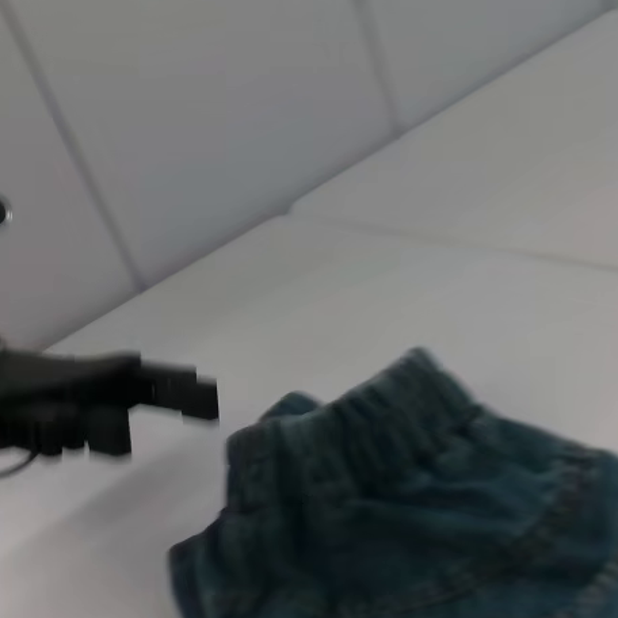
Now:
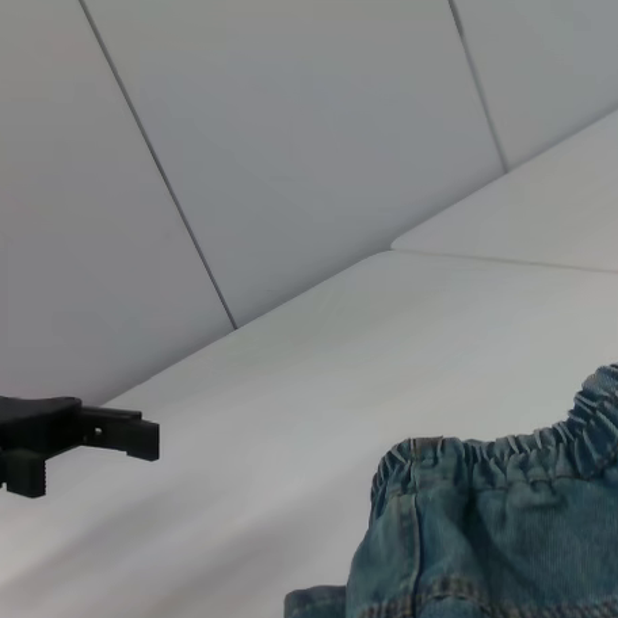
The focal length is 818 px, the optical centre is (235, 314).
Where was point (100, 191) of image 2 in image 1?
[7, 158]
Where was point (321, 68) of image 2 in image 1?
[222, 36]
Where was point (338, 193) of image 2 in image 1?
[240, 157]
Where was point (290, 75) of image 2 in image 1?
[192, 42]
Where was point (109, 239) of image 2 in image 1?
[16, 204]
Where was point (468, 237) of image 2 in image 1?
[358, 203]
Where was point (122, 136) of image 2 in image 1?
[27, 103]
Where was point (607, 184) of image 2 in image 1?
[482, 156]
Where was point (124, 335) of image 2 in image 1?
[34, 297]
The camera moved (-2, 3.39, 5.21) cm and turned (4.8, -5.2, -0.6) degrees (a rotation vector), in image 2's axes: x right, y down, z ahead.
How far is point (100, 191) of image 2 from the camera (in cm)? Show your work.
Match in image 1: (7, 158)
Lens distortion: small
Corrected for the turn = (7, 158) rotated by (-4.8, 5.2, 0.6) degrees = (89, 229)
Disparity in y = 229 - 191 = 38 px
Pixels from centre = 229 - 314 = -85 px
Depth = (focal length * move down - pixels from centre * move ahead) / disparity = (818 * 3.39 - (-85) * 5.21) / 38 = (2773.02 - (-442.85)) / 38 = 3215.87 / 38 = 84.6 cm
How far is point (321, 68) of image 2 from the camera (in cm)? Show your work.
Match in image 1: (222, 36)
Lens distortion: small
Corrected for the turn = (222, 36) rotated by (-4.8, 5.2, 0.6) degrees = (298, 110)
Disparity in y = 110 - 68 = 42 px
Pixels from centre = 110 - 314 = -204 px
Depth = (focal length * move down - pixels from centre * move ahead) / disparity = (818 * 3.39 - (-204) * 5.21) / 42 = (2773.02 - (-1062.84)) / 42 = 3835.86 / 42 = 91.3 cm
